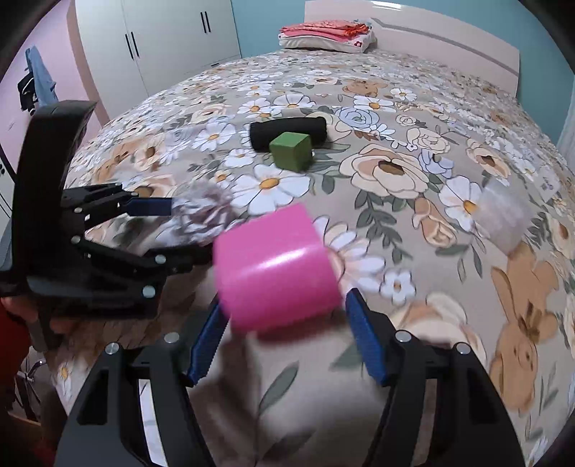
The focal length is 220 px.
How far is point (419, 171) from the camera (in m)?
0.191
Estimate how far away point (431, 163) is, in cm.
19.7
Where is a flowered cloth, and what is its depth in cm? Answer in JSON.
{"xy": [420, 133], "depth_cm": 23.8}
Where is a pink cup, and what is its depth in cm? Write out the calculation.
Pixel: (274, 273)
Edge pixels: (218, 292), (326, 252)
Span in the image = √((326 - 218)² + (292 - 252)²) = 115 px
Actual span ≈ 5.2 cm
Depth = focal length · actual span / span in the image = 220 · 5.2 / 115 = 9.9 cm
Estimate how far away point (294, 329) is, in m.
0.115
